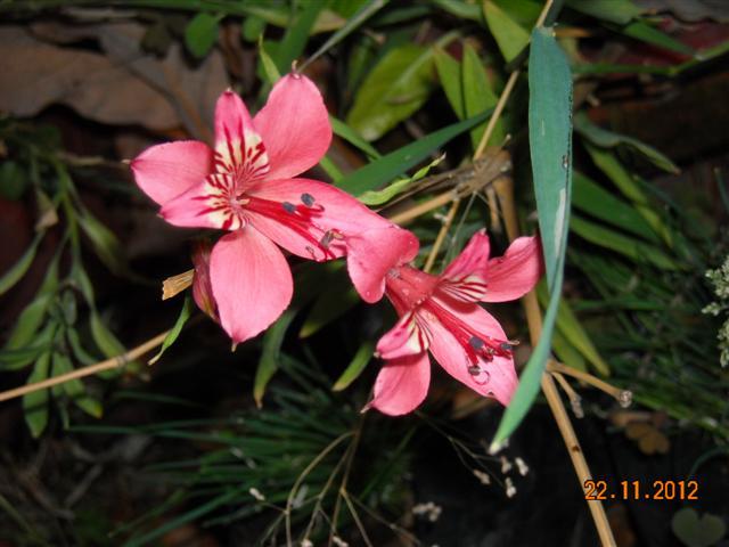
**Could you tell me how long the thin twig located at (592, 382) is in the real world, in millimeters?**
About 24 millimeters.

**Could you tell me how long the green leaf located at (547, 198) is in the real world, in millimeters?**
About 98 millimeters.

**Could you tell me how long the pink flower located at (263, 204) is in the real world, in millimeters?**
About 62 millimeters.

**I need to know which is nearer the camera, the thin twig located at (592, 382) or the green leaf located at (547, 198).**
The green leaf.

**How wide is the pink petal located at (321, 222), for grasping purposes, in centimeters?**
About 2.0 centimeters.

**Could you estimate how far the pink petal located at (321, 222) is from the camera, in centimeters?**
About 27.0 centimeters.

